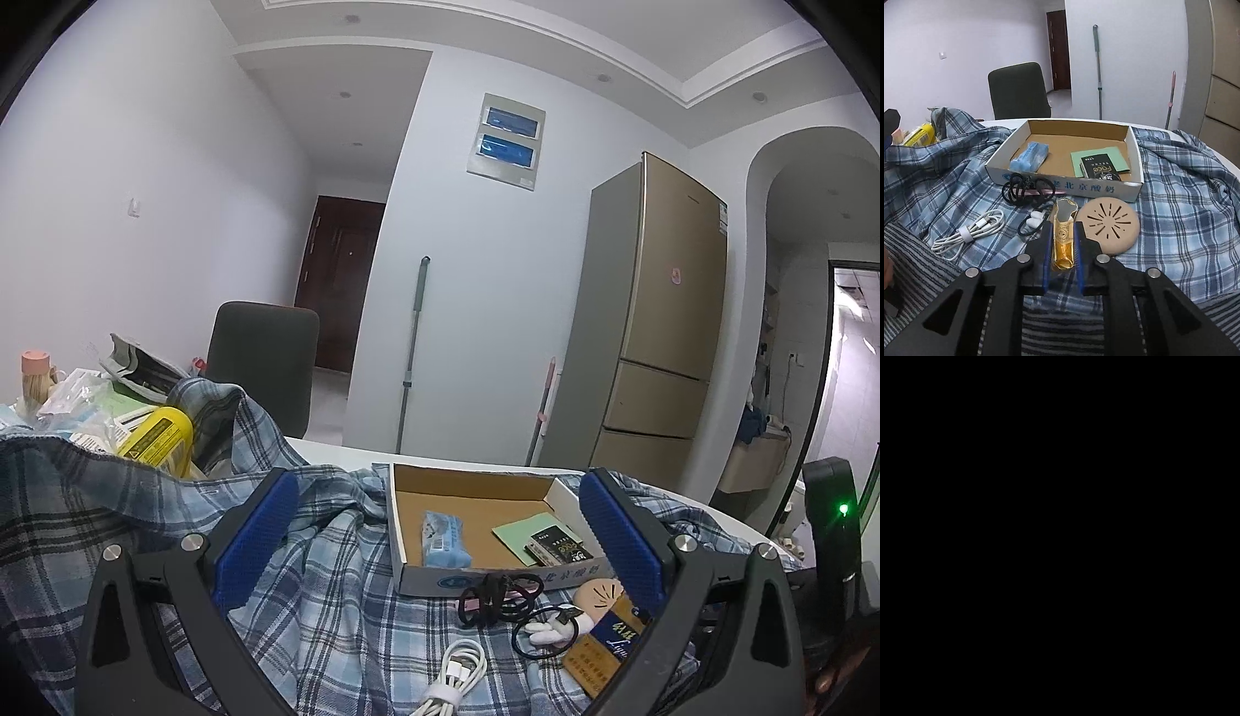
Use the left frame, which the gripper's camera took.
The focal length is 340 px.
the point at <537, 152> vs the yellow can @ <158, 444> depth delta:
117.6 cm.
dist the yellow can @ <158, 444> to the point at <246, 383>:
87.1 cm.
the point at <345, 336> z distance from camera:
402.2 cm.
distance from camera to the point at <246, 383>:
94.7 cm.
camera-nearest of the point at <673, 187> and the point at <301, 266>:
The point at <673, 187>.
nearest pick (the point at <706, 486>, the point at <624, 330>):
The point at <624, 330>.
